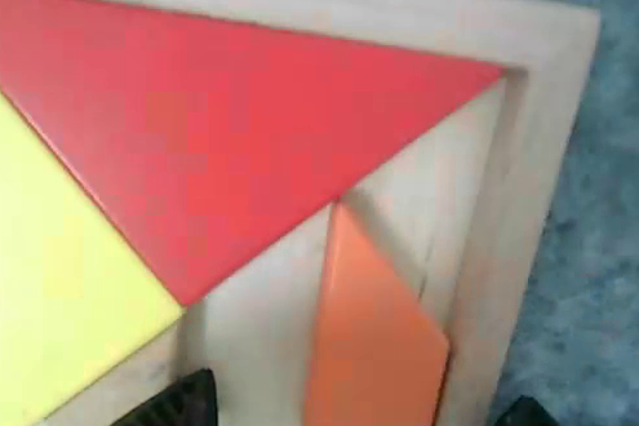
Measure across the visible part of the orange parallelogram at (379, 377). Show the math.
True span: about 2.7 cm
Edges: (309, 367), (440, 387)
Apparent span = sqrt((440 - 309)^2 + (387 - 367)^2) = 133 px
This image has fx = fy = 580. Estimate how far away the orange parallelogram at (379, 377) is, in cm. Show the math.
Depth = focal length * true span / apparent span = 580 * 2.7 / 133 = 11.8 cm
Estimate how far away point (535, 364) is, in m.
0.12
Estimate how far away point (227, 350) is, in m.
0.13
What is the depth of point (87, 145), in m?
0.11
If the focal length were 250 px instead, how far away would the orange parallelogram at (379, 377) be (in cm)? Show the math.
Depth = focal length * true span / apparent span = 250 * 2.7 / 133 = 5.1 cm
